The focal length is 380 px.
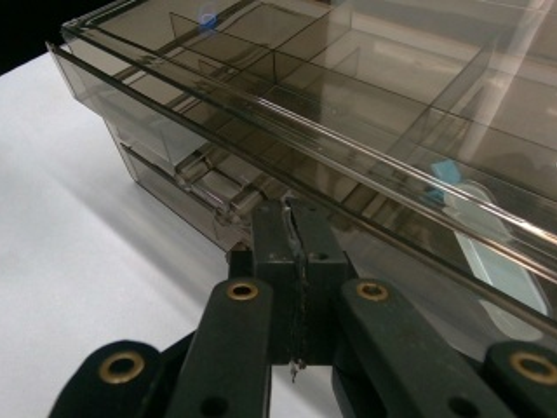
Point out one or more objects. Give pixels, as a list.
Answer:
- smoky clear plastic organiser box (369, 105)

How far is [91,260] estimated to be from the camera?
20.8 centimetres

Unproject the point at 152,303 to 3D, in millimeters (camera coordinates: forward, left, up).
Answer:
(190, 65, -49)

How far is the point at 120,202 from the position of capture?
0.23 m

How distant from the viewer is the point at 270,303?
69mm

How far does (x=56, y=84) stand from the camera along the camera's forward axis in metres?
0.32

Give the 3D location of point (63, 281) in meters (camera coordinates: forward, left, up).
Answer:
(0.200, 0.119, -0.040)

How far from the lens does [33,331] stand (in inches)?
7.19

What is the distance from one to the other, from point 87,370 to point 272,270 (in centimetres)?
3.8

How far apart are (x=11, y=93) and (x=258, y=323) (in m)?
0.37

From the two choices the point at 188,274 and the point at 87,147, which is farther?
the point at 87,147

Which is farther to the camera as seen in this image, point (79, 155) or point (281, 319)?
point (79, 155)

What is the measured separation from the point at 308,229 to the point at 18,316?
0.18 m

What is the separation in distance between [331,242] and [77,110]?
291mm

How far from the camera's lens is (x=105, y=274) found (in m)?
0.20

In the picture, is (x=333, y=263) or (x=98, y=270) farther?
(x=98, y=270)

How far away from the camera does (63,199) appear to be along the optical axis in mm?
238

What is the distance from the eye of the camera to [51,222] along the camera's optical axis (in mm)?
226
